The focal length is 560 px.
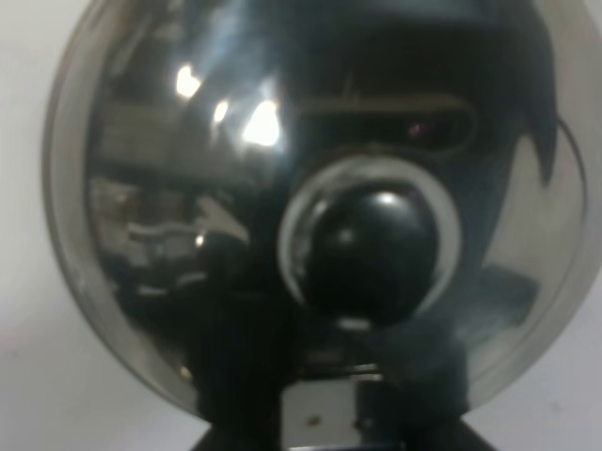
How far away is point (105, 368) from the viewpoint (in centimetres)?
21.9

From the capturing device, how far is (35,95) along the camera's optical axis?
0.558 feet

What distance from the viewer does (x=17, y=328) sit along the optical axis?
7.38 inches

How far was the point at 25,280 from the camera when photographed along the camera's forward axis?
7.25 inches

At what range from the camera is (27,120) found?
0.171m

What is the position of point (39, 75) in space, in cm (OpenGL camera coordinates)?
(-7.7, 4.6, -17.0)

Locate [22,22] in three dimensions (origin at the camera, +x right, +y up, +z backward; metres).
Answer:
(-0.079, 0.059, -0.162)

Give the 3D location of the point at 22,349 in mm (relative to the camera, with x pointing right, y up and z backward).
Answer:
(-93, -40, -191)

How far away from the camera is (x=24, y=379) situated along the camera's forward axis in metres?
0.196

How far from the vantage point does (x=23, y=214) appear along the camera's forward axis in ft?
0.582

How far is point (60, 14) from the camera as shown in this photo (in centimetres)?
16.9

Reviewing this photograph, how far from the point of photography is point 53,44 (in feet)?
0.557

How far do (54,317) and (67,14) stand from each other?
0.323ft
